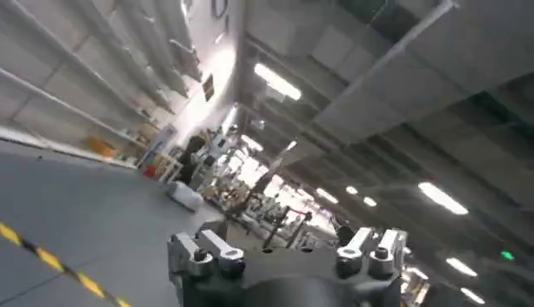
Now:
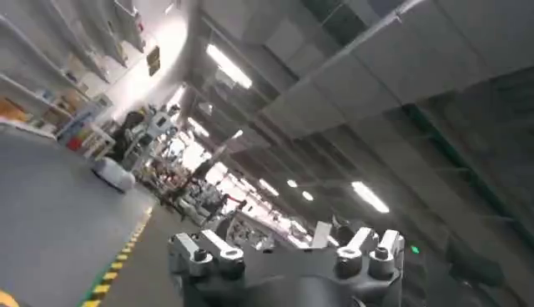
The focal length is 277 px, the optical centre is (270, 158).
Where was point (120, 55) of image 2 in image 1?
[182, 88]
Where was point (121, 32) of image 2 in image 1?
[182, 67]
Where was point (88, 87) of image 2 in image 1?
[159, 120]
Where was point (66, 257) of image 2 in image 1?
[163, 275]
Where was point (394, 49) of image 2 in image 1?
[454, 38]
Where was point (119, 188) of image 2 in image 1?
[190, 208]
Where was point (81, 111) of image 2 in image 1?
[155, 142]
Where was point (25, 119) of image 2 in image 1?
[114, 155]
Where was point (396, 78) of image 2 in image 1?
[460, 68]
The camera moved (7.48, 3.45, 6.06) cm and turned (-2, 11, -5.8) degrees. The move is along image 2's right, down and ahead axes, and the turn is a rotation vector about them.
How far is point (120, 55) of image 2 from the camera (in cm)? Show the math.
Match in image 1: (182, 88)
Lens distortion: small
Corrected for the turn = (182, 88) rotated by (2, -11, 5.8) degrees = (127, 59)
Shift in x = 127 - 120 = 7 px, too small to triangulate
Depth: about 368.0 cm
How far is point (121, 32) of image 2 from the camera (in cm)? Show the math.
Match in image 1: (182, 67)
Lens distortion: small
Corrected for the turn = (182, 67) rotated by (2, -11, 5.8) degrees = (129, 36)
Shift in x = 129 - 121 = 8 px, too small to triangulate
Depth: about 369.6 cm
